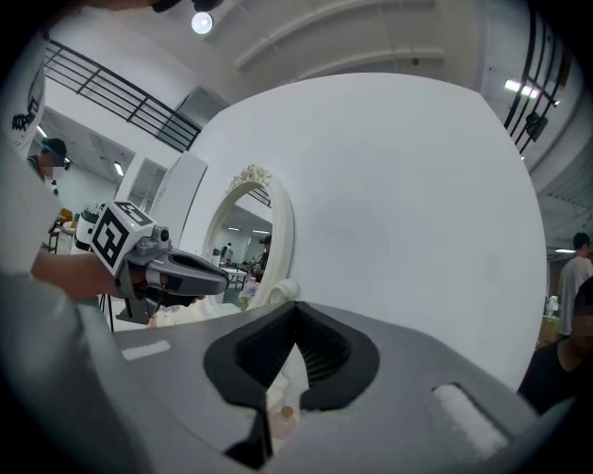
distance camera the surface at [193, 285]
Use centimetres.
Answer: 14.9 cm from the camera.
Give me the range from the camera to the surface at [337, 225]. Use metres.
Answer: 0.373 m.
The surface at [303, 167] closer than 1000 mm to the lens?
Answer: Yes
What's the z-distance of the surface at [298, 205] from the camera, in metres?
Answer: Its depth is about 0.454 m.
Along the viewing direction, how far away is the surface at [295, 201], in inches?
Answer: Somewhere near 18.3 in.
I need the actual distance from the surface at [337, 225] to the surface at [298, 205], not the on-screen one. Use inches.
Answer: About 5.9 in apart.
